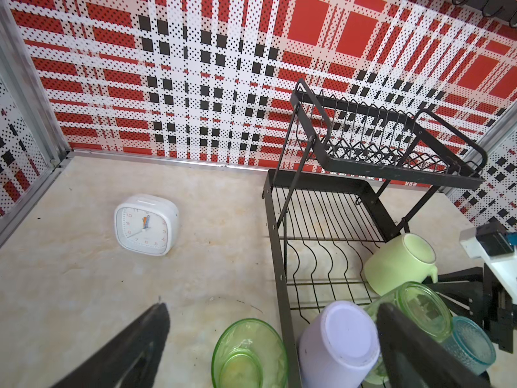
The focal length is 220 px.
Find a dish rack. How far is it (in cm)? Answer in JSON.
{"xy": [330, 222], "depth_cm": 53.1}
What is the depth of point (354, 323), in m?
0.225
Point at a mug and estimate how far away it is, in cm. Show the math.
Location: (404, 260)
Opposite edges: (364, 271), (434, 254)
Span in pixels = sqrt((434 - 364)^2 + (271 - 254)^2) = 72 px
Physical span ≈ 12.2 cm
Distance = focal length * physical span / span in pixels = 220 * 12.2 / 72 = 37.3 cm
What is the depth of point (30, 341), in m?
0.274
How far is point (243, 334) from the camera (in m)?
0.278
